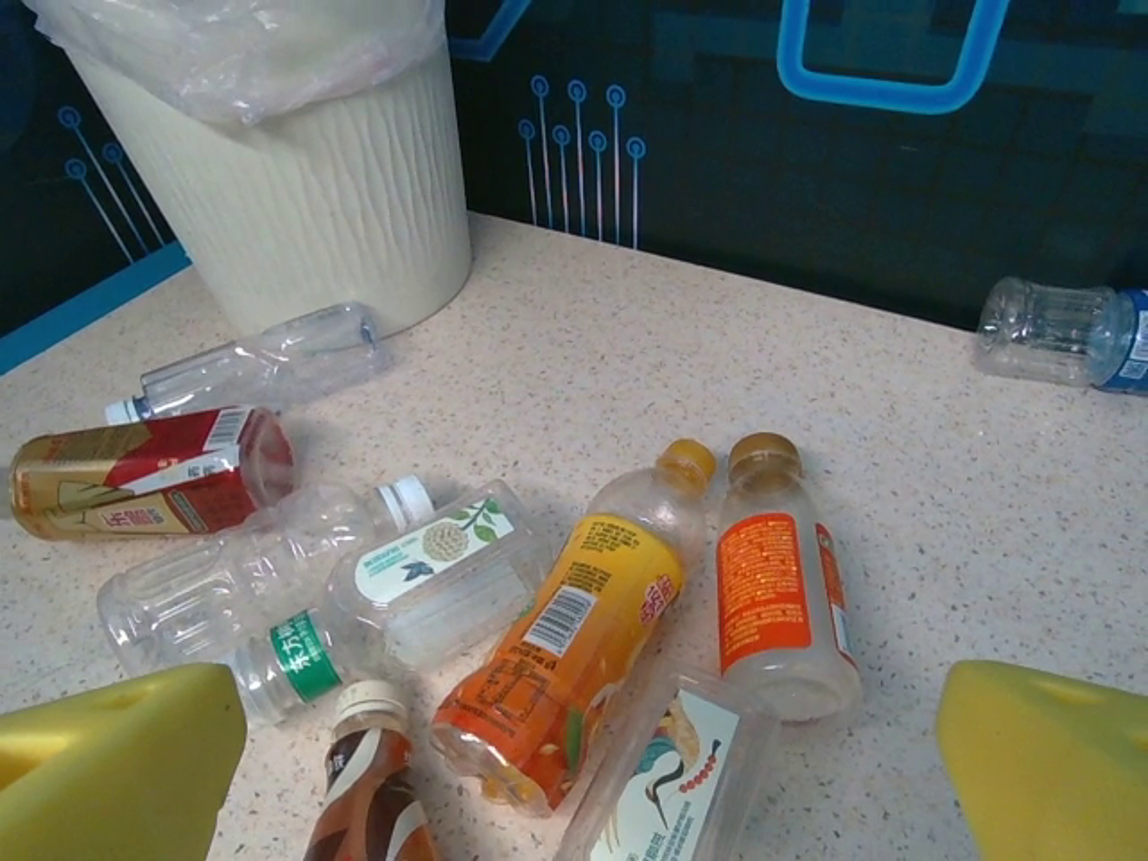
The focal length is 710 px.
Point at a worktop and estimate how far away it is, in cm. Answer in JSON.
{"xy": [933, 521], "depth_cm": 39.8}
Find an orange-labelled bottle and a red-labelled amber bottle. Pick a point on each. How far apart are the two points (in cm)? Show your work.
Orange-labelled bottle: at (781, 583), depth ≈ 30.6 cm
Red-labelled amber bottle: at (144, 476), depth ≈ 38.4 cm
Difference across the image ≈ 33.1 cm
Depth difference = 38.4 - 30.6 = 7.8 cm
Total distance = sqrt(difference across the image^2 + depth difference^2) = sqrt(33.1^2 + 7.8^2) = 34.0 cm
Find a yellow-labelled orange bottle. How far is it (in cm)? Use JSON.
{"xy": [574, 655], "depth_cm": 29.1}
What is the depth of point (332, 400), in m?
0.510
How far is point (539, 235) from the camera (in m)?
0.661
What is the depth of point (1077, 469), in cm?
41.8
